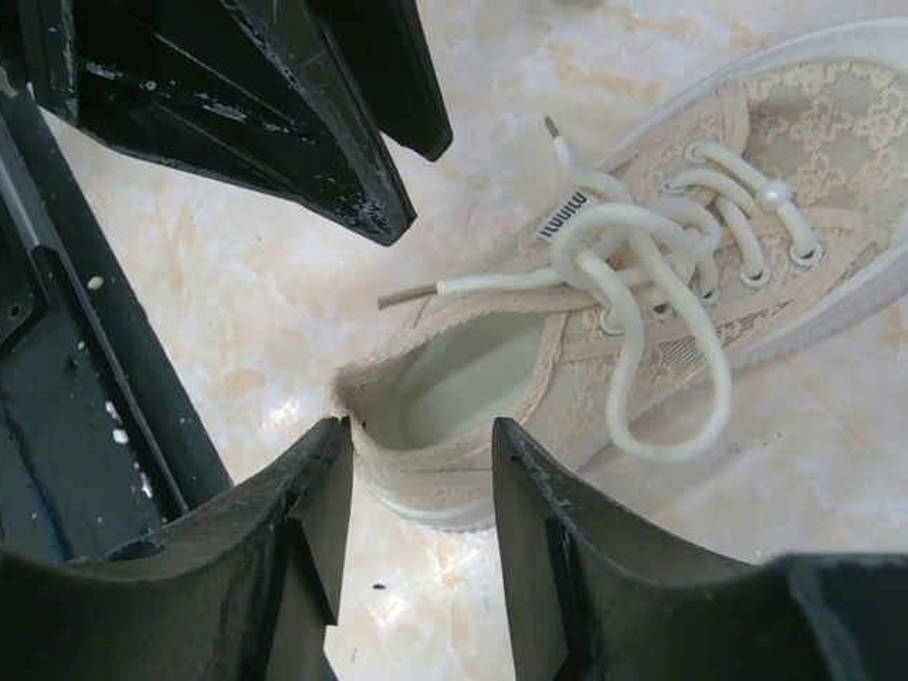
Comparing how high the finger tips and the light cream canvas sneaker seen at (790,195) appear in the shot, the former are lower.
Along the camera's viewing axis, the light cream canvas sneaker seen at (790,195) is 7.2 inches out.
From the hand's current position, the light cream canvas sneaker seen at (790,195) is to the right.
